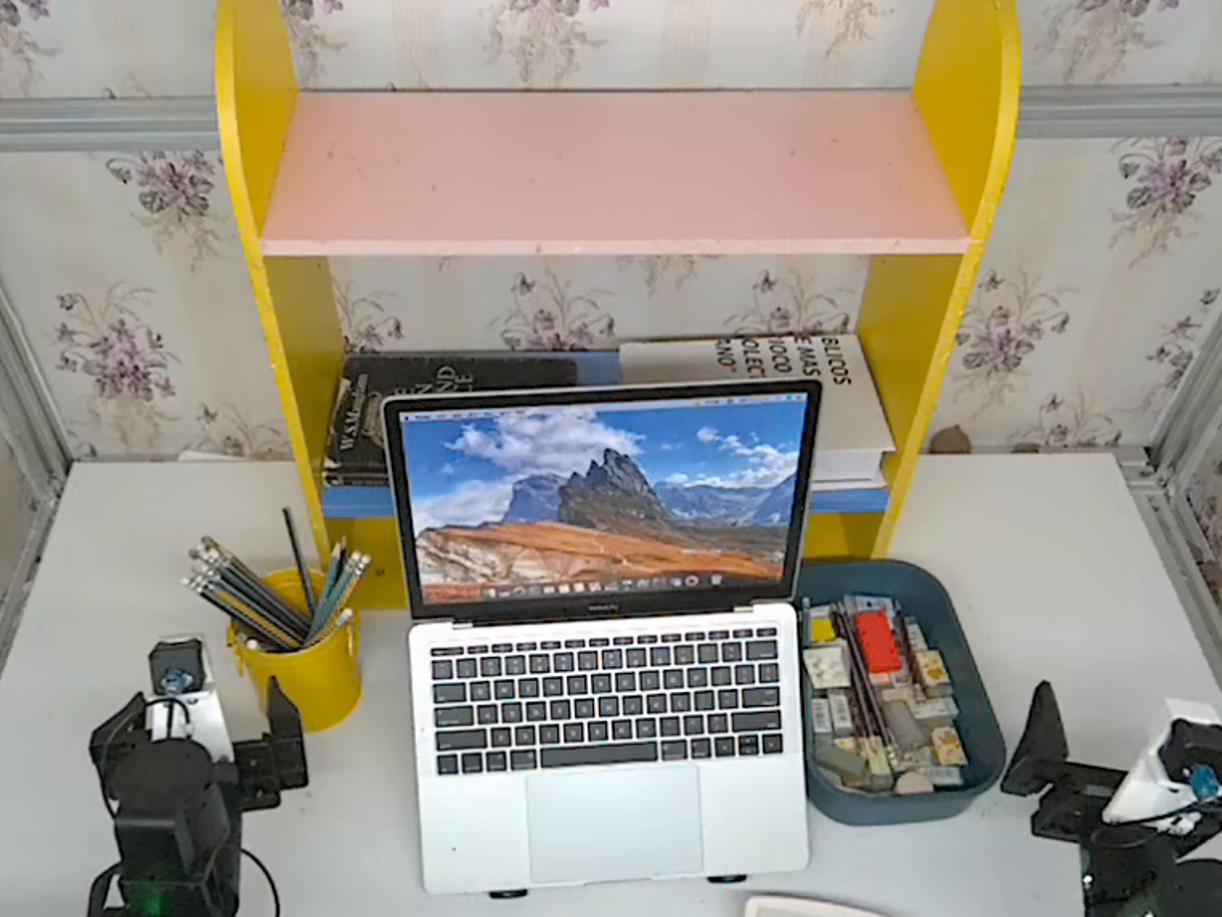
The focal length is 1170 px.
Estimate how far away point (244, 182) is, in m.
0.759
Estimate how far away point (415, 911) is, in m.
0.918
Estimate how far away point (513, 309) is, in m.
1.153
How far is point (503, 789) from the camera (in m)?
0.915
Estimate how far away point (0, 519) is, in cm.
116.5
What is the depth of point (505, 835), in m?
0.915
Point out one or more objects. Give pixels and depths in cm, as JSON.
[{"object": "silver laptop", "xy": [609, 585], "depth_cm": 90.4}, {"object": "black book gold emblem", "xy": [368, 376], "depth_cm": 106.8}, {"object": "yellow pink blue shelf", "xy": [329, 169], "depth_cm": 85.6}, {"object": "white book black lettering", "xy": [853, 444], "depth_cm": 99.5}]
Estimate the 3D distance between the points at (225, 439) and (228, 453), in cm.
1.8
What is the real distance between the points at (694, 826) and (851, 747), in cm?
16.1
